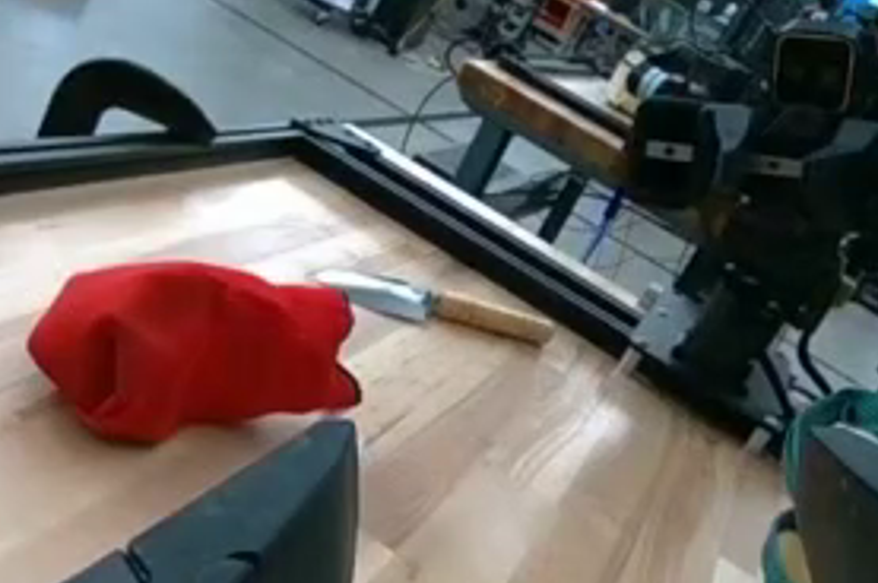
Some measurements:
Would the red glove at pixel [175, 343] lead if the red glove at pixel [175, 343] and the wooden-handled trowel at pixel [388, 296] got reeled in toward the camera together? Yes
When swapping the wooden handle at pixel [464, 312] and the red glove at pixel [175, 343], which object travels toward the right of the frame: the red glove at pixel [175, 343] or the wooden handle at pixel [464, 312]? The red glove
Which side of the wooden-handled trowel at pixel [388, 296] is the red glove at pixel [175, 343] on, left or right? Left
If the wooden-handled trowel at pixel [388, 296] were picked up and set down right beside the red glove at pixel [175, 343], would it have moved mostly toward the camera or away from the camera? Toward the camera
